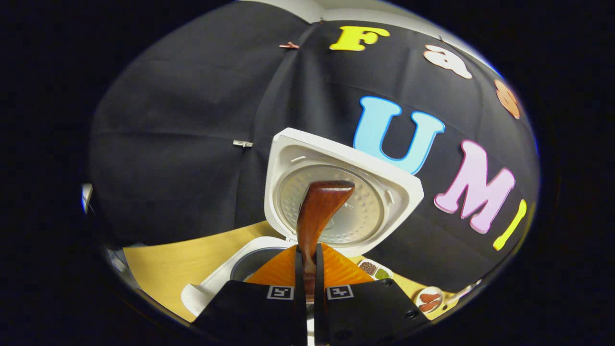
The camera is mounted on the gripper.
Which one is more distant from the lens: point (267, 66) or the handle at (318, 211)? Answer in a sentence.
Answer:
Between point (267, 66) and the handle at (318, 211), the greater distance from the camera belongs to point (267, 66).
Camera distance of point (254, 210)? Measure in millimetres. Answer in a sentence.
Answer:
Relative to the camera, point (254, 210) sits at a depth of 764 millimetres.
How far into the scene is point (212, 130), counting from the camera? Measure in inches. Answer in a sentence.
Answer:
The camera sees point (212, 130) at a depth of 28.1 inches.
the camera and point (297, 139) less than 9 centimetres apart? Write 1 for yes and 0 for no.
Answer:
0
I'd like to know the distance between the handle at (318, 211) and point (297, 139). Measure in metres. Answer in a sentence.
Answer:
A straight line from the handle at (318, 211) to point (297, 139) would be 0.124 metres long.
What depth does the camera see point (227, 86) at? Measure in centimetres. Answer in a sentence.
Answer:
The range from the camera to point (227, 86) is 62.7 centimetres.
